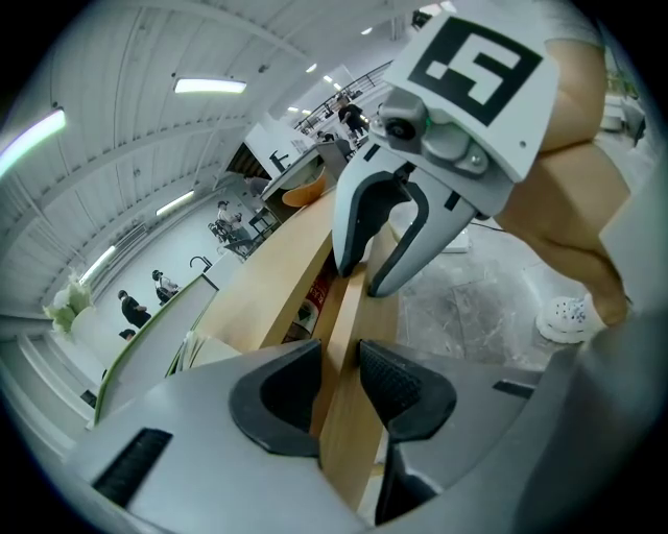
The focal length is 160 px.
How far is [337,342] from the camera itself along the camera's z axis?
101 mm

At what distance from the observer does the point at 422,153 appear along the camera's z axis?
0.263 feet

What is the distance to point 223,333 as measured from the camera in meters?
0.151

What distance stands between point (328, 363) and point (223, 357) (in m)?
0.064

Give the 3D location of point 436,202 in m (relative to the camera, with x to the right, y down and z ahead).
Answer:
(0.062, -0.038, 0.086)

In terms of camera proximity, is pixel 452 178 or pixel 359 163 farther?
pixel 359 163

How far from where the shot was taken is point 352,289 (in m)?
0.128

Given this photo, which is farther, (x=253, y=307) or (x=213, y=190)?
(x=213, y=190)

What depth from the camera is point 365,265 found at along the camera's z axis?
0.141 metres

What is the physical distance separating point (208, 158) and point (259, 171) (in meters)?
1.527

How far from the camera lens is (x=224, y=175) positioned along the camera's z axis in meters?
3.961

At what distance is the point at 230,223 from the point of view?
120.46 inches

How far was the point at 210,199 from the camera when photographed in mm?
3818

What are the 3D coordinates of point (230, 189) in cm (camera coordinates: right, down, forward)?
(-361.6, -250.4, 437.1)

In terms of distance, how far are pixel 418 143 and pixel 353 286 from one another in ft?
0.368

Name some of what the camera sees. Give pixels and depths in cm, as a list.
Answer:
- drawer [347, 313]: 11.3 cm

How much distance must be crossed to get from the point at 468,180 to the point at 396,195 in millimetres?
65

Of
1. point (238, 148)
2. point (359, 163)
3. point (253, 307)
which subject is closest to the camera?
point (359, 163)
